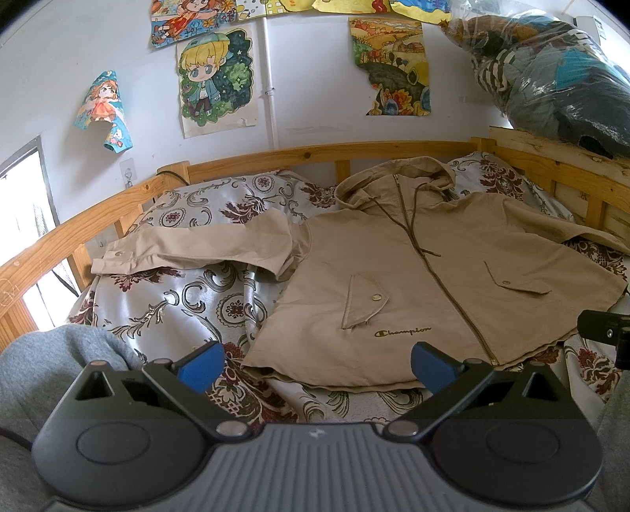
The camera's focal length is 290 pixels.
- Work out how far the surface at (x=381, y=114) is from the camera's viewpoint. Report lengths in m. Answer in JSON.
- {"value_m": 0.851}
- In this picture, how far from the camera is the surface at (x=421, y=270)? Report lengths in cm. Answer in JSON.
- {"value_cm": 53.4}
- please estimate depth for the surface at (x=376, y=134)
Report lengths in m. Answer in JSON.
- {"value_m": 0.883}
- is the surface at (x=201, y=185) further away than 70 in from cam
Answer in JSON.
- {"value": false}
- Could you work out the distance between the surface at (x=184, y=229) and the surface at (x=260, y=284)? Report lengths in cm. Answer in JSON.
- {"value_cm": 22.5}
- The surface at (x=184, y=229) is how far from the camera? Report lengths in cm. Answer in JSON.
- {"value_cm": 58.2}
